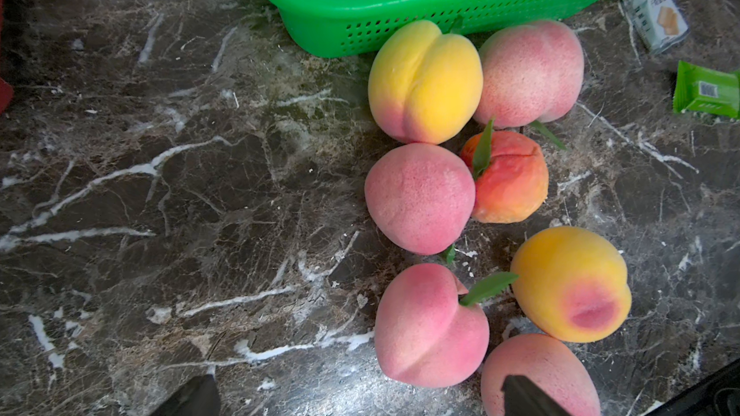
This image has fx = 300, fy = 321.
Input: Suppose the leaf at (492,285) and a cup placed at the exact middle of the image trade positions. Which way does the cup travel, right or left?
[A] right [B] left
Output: A
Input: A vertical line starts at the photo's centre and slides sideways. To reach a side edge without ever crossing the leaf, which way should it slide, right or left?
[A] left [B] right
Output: A
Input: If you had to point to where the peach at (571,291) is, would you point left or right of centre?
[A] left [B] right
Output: B
